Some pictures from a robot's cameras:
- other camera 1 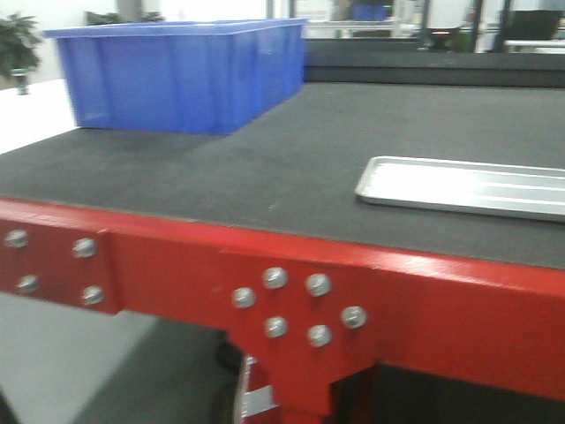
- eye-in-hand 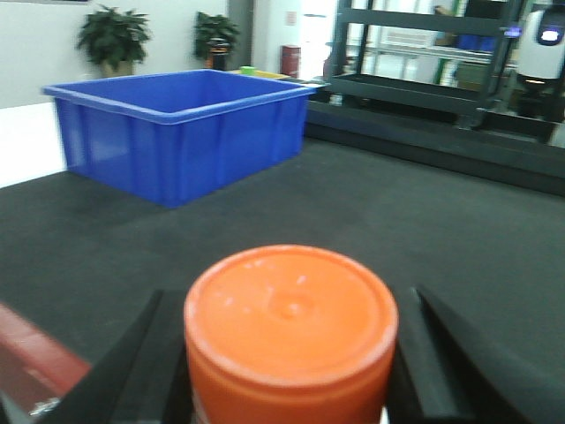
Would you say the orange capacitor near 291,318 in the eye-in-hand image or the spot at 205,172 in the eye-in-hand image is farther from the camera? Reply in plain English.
The spot at 205,172 in the eye-in-hand image is further.
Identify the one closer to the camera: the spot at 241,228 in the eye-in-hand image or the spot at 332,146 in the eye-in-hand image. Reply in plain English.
The spot at 241,228 in the eye-in-hand image, by the look of it.
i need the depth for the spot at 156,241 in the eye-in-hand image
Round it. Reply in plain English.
Depth: 67 cm.
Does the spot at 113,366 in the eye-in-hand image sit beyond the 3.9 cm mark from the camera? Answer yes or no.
yes
